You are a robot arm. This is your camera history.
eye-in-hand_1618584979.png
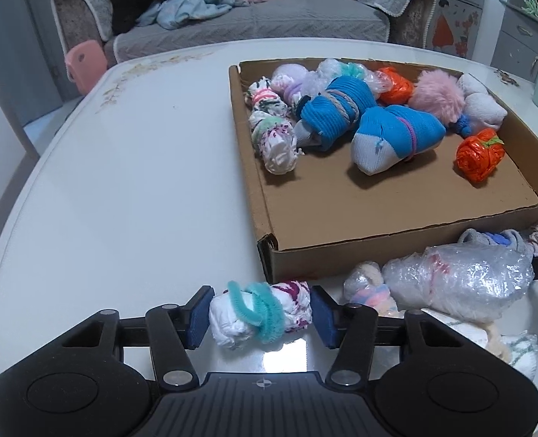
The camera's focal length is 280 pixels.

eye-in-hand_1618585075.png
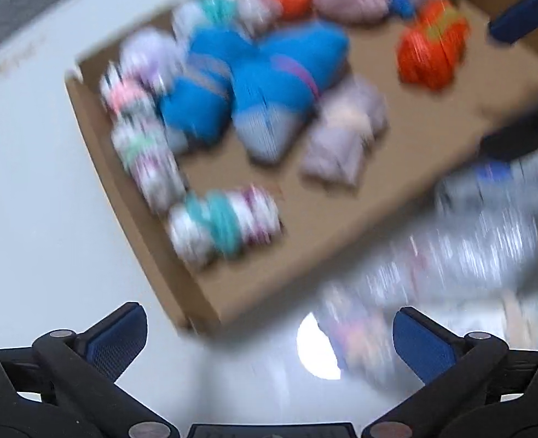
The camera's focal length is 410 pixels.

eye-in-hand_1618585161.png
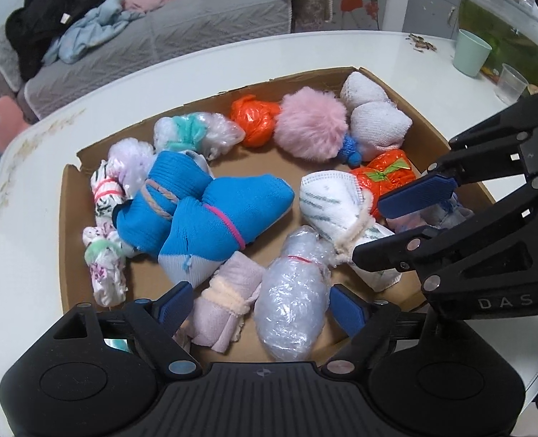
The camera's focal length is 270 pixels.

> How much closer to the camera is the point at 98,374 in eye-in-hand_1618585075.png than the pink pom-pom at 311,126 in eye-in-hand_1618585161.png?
133 mm.
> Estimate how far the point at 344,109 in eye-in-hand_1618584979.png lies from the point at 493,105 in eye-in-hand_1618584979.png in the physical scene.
185 mm.
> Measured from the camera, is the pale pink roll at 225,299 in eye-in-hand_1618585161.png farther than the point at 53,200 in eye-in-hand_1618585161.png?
No.
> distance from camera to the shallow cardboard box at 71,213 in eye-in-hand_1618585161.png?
179 mm.
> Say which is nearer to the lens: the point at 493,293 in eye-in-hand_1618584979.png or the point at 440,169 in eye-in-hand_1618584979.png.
The point at 493,293 in eye-in-hand_1618584979.png.
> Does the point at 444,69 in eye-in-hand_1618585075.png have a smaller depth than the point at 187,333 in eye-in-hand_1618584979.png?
No.
